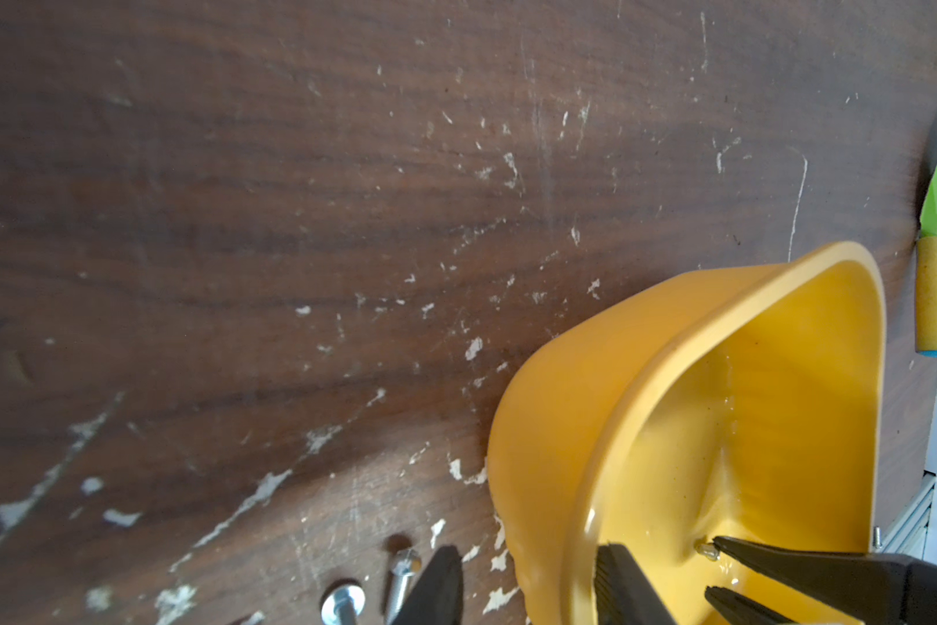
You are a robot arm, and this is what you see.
Query: Which way is the wood among white flakes located at (474,349) from the fingertips, left or right, and how far?
Result: 0.6 in left.
Query: depth of the wood among white flakes located at (474,349)
Result: About 5.1 in from the camera.
